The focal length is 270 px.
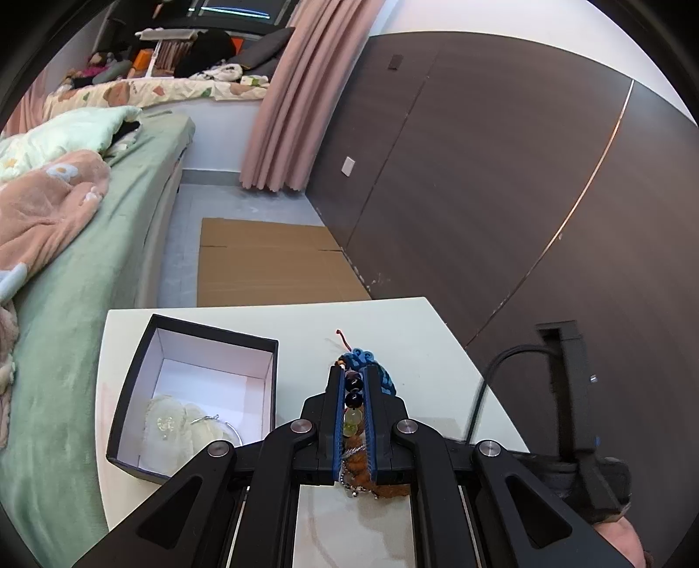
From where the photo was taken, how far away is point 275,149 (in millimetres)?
1273

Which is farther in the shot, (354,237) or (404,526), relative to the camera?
(354,237)

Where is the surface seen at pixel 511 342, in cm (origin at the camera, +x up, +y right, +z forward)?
(-9.9, 41.7, 60.9)

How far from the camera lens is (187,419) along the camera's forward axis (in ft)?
0.53

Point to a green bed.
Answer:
(88,284)

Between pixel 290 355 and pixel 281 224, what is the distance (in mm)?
1162

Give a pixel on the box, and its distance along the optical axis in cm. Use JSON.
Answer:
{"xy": [192, 393], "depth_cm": 18.7}

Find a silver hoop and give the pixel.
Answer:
(229, 425)

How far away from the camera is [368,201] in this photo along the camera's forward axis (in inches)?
43.50

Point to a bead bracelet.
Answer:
(353, 391)

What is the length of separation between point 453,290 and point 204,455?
2.613 feet

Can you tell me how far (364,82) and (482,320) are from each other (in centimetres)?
130.0

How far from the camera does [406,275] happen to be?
0.94m

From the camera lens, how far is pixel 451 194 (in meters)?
0.75

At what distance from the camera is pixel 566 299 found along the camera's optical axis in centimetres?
47.8

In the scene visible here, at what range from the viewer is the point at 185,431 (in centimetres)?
15.3

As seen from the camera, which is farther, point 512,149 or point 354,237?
point 354,237

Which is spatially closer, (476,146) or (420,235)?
(476,146)

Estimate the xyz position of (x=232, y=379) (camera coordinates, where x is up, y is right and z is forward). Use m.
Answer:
(-0.066, -0.104, 0.213)

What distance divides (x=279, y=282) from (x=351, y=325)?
729 millimetres

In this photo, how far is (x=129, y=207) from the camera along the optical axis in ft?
1.09
